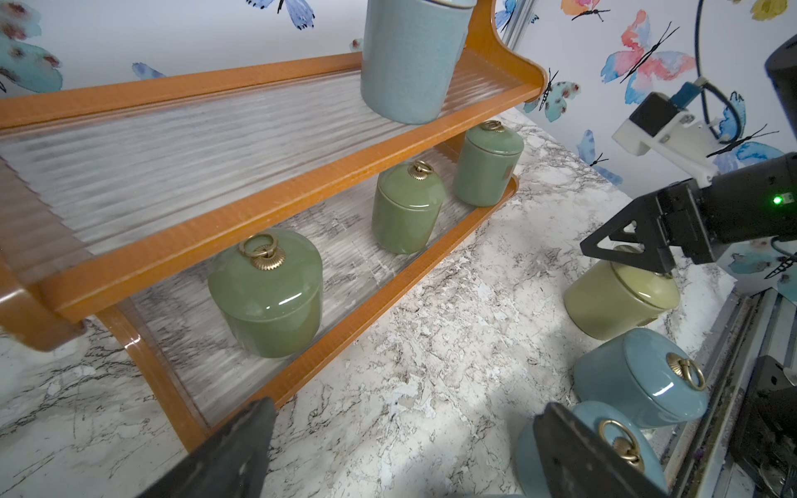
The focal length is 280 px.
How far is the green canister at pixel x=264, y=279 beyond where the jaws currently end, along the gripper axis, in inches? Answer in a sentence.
The remaining forward travel before the fingers are even with the green canister at pixel x=264, y=279 is 3.7 in.
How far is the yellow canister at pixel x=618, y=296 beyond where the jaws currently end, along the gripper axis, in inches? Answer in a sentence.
The remaining forward travel before the fingers are even with the yellow canister at pixel x=618, y=296 is 7.5 in.
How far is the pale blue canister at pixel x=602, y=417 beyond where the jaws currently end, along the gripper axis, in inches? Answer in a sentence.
The remaining forward travel before the fingers are even with the pale blue canister at pixel x=602, y=417 is 2.7 in.
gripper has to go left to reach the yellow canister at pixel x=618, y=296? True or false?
false
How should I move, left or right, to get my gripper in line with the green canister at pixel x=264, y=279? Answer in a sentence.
Relative to the end effector, the green canister at pixel x=264, y=279 falls on the left.
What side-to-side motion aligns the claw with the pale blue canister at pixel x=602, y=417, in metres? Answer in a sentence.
Lining my fingers up with the pale blue canister at pixel x=602, y=417 takes a sideways move of 0.144 m right.
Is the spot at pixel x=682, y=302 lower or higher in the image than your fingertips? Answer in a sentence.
The spot at pixel x=682, y=302 is higher in the image.
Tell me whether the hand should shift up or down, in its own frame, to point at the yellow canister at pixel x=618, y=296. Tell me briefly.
It's down in the gripper's frame.
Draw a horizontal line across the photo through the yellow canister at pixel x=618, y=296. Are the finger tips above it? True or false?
False.
